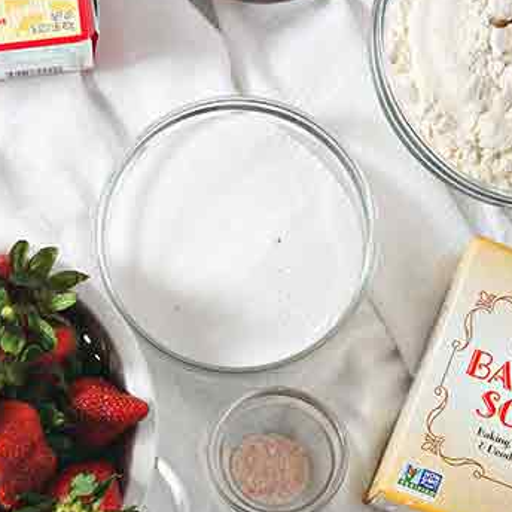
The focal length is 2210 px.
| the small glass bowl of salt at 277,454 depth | 924 mm |
